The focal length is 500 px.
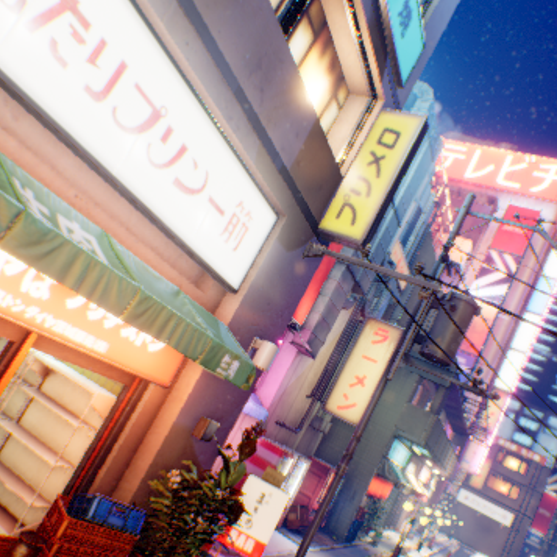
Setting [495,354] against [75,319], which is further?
[495,354]

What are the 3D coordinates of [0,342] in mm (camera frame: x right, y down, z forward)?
(-4294, 1024, 7853)

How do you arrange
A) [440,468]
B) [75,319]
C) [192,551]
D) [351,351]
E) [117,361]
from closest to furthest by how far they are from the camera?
[75,319] → [117,361] → [192,551] → [351,351] → [440,468]

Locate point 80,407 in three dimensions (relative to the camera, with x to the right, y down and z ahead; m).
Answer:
(-2.67, 1.78, 6.75)

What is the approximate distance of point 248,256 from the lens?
718 centimetres

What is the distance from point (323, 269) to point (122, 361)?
7.42 metres

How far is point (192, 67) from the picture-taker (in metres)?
5.20

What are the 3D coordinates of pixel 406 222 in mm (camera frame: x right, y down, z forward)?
(4274, -1801, 16579)

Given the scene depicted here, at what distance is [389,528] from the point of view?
2666 cm

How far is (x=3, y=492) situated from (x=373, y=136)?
781 centimetres

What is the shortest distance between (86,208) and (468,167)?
4616 cm

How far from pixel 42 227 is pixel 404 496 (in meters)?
29.8

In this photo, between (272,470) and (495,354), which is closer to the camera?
(272,470)

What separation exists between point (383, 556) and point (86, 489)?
49.6 feet

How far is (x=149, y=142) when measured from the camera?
5174 millimetres

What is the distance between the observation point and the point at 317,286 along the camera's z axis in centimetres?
1259

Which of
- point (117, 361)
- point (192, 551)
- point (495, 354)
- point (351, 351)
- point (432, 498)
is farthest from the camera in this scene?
point (495, 354)

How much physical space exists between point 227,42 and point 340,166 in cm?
354

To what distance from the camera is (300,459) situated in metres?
13.4

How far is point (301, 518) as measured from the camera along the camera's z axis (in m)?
15.1

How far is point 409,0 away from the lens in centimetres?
837

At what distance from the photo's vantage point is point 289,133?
689 centimetres

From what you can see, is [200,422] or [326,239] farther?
[326,239]
